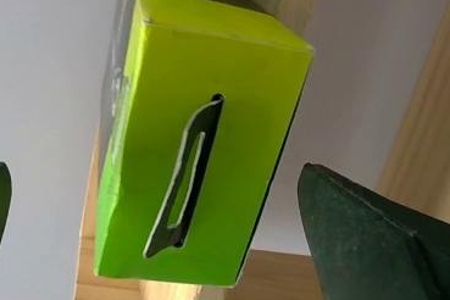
Prompt: Does the end effector need a leftward or rightward shift to align with the box at pixel (207, 72)?
Response: Right.

Prompt: what's the forward distance to the box at pixel (207, 72) from the fingertips along the gripper's pointing direction
Response: Roughly 0.8 in.

